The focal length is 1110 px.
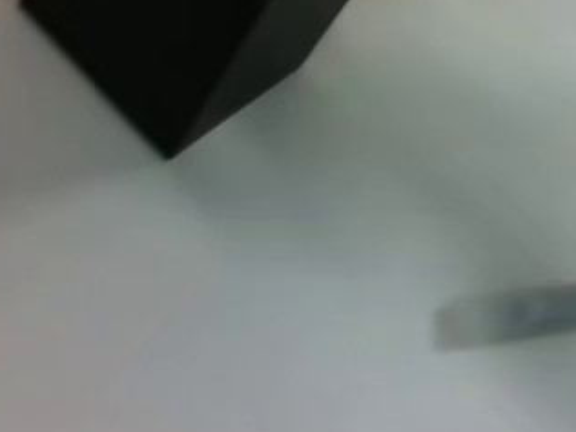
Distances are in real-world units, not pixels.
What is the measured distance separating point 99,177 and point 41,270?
3.7 centimetres

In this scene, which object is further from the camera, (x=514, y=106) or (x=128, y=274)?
(x=514, y=106)

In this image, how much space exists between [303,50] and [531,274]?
0.370ft

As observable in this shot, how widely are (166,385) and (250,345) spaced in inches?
1.16

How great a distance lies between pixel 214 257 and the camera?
0.341 metres

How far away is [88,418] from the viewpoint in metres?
0.303

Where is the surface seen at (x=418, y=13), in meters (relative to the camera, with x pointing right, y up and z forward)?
(0.051, 0.080, 0.433)

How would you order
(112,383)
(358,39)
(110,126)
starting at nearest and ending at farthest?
(112,383) → (110,126) → (358,39)

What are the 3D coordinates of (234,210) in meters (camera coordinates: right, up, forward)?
(-0.017, 0.002, 0.352)

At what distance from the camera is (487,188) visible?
40.2cm

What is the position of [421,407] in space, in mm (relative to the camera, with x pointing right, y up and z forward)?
(41, -59, 346)

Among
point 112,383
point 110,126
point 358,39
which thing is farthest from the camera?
point 358,39

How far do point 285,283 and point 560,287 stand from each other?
0.335ft

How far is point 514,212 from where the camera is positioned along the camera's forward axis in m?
0.401

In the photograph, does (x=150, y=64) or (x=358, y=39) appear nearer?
(x=150, y=64)

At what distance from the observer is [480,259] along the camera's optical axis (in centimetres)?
38.4

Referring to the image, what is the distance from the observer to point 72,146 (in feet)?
1.115

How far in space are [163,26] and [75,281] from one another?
0.252ft

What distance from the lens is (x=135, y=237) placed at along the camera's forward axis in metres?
0.334

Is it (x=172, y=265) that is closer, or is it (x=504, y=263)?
(x=172, y=265)

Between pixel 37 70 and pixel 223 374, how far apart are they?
0.112 meters

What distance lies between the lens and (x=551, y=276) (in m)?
0.394

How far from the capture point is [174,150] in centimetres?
34.6
